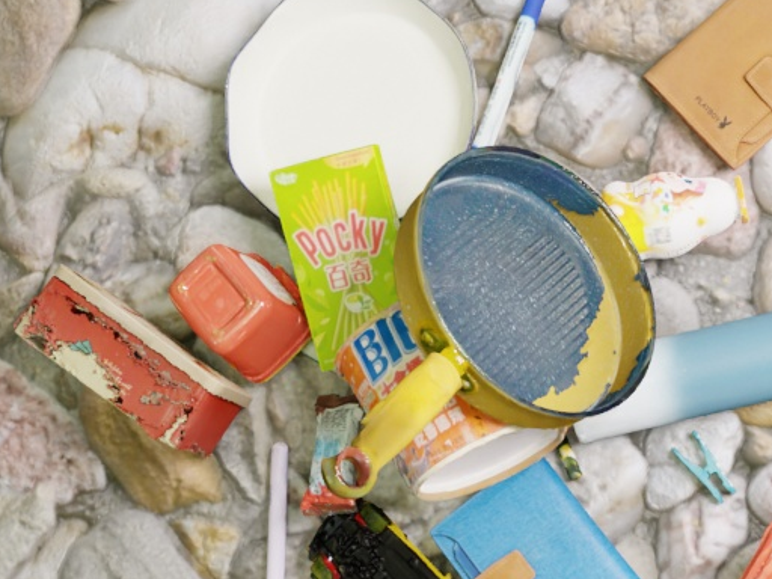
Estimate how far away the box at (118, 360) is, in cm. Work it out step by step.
Edge pixels: (33, 297), (224, 435)
Physical size ≈ 18.1 cm
Size in the image = √((224 − 33)² + (435 − 297)²) = 236 px
Focal length ≈ 1380 px
Depth = focal length × physical size ÷ size in the image = 1380 × 18.1 ÷ 236 = 105.8 cm
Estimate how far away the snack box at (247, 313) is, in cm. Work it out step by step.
Edge pixels: (195, 257), (291, 359)
Physical size ≈ 10.7 cm
Size in the image = √((291 − 195)² + (359 − 257)²) = 140 px
Depth = focal length × physical size ÷ size in the image = 1380 × 10.7 ÷ 140 = 105.5 cm
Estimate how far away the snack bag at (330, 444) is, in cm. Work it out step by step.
Edge pixels: (338, 395), (326, 516)
Physical size ≈ 9.2 cm
Size in the image = √((338 − 326)² + (516 − 395)²) = 122 px
Depth = focal length × physical size ÷ size in the image = 1380 × 9.2 ÷ 122 = 104.1 cm
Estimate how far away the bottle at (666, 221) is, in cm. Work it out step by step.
Edge pixels: (615, 217), (743, 187)
Physical size ≈ 9.7 cm
Size in the image = √((743 − 615)² + (217 − 187)²) = 131 px
Depth = focal length × physical size ÷ size in the image = 1380 × 9.7 ÷ 131 = 102.2 cm
